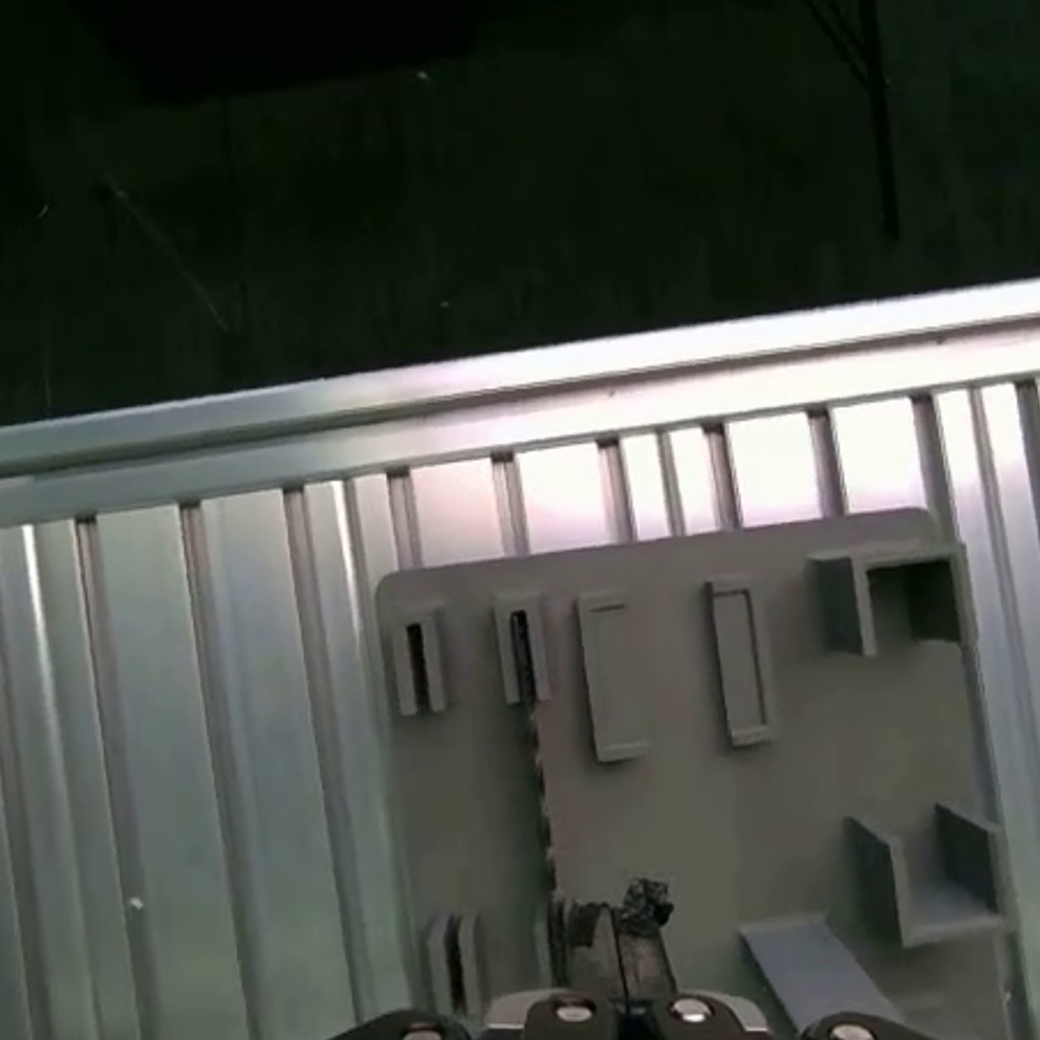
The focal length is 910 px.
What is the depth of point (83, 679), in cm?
33.6
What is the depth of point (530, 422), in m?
0.341
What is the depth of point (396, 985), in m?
0.333
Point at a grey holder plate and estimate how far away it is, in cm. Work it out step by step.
Pixel: (758, 744)
Opposite edges: (401, 839), (975, 779)
Size in the image = √((975 − 401)² + (839 − 779)²) = 577 px
Physical size ≈ 20.9 cm
Distance from the camera = focal length × physical size ÷ size in the image = 910 × 20.9 ÷ 577 = 33.0 cm
